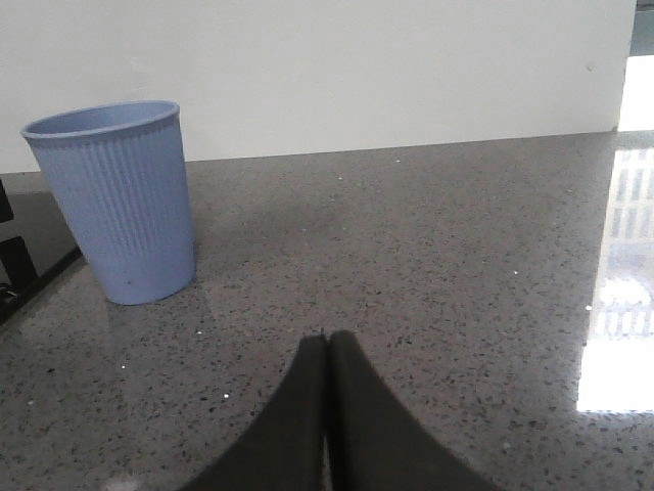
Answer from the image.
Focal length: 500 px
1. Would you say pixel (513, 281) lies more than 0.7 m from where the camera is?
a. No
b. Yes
a. No
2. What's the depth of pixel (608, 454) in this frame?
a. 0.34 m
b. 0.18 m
b. 0.18 m
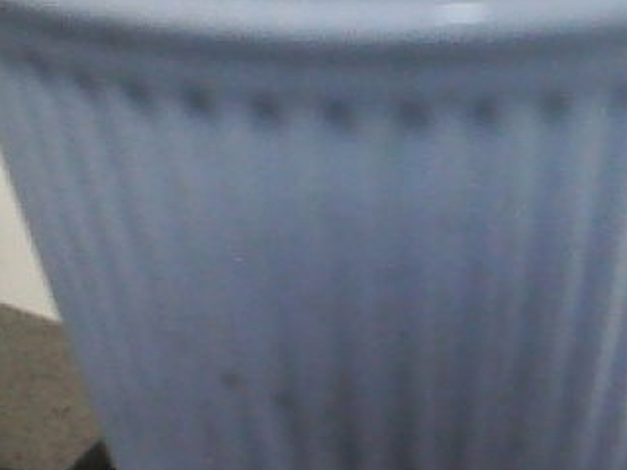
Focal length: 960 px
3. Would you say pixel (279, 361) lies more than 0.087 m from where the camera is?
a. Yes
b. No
b. No
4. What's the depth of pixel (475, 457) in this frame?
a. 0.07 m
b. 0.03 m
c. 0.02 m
a. 0.07 m
